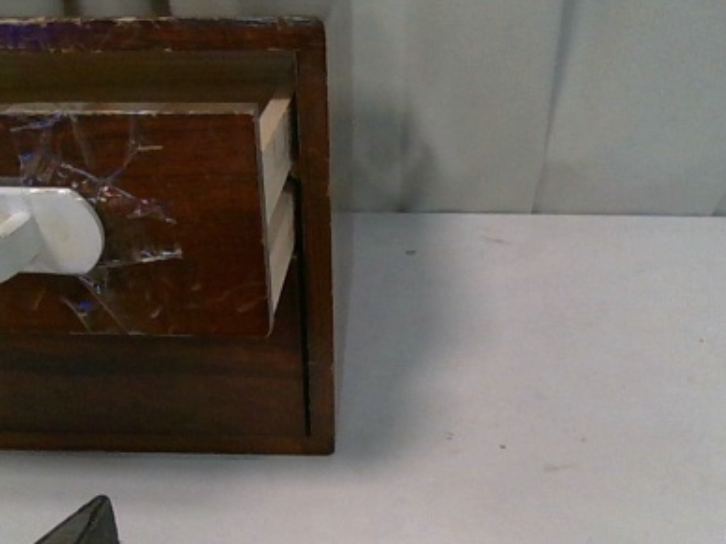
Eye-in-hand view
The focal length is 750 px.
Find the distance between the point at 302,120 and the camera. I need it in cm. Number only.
30.4

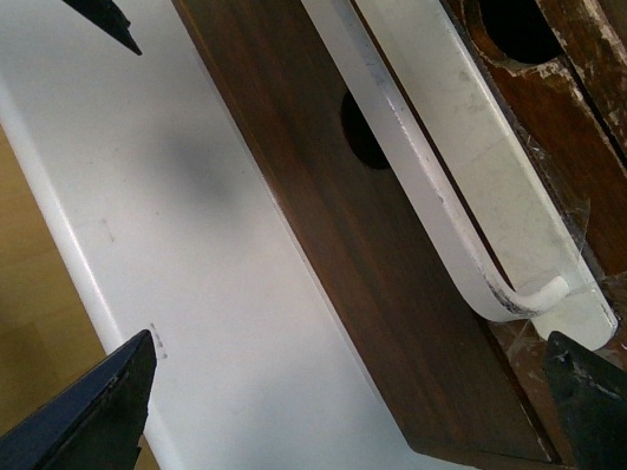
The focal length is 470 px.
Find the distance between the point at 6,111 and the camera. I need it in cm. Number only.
26.4

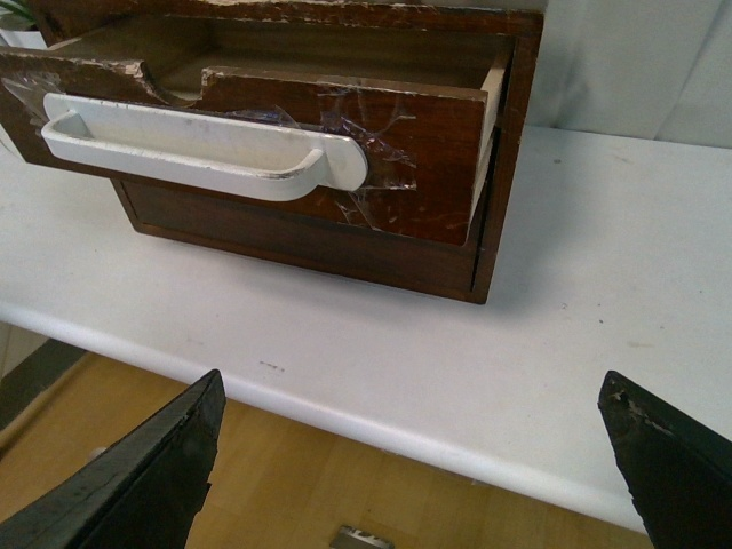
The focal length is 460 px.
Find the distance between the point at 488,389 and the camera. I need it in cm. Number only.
31.6

